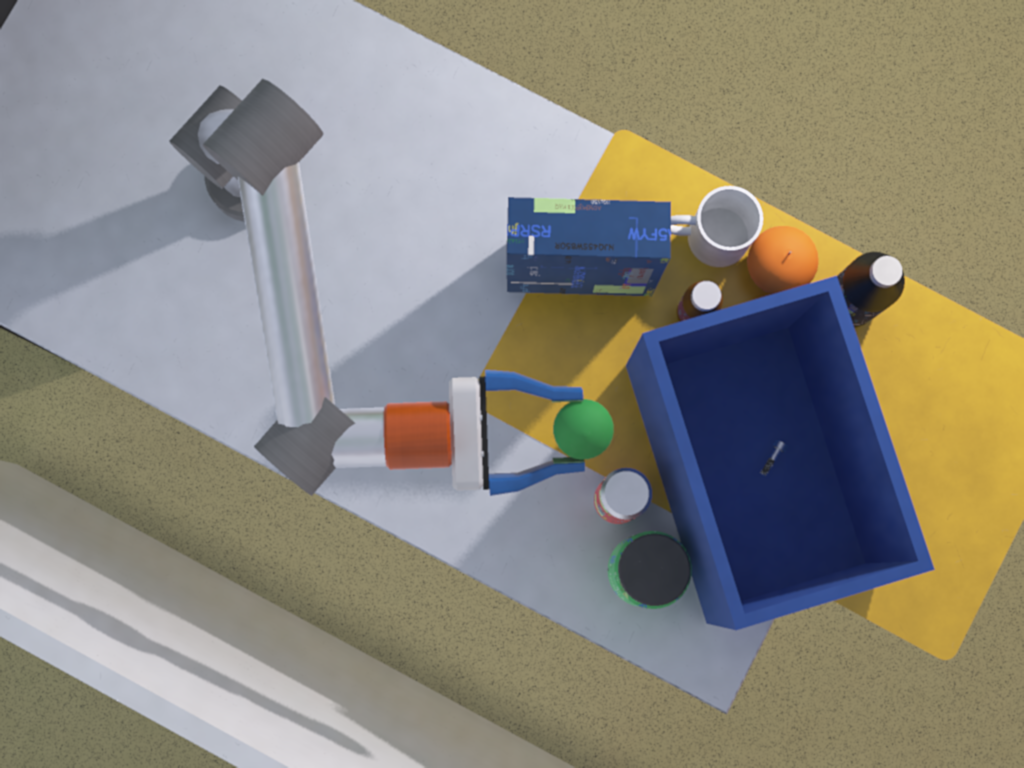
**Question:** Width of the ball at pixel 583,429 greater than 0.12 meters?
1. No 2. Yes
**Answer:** 1

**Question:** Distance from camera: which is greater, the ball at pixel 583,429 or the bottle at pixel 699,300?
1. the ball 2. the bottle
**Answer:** 2

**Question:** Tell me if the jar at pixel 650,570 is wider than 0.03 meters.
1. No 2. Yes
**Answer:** 2

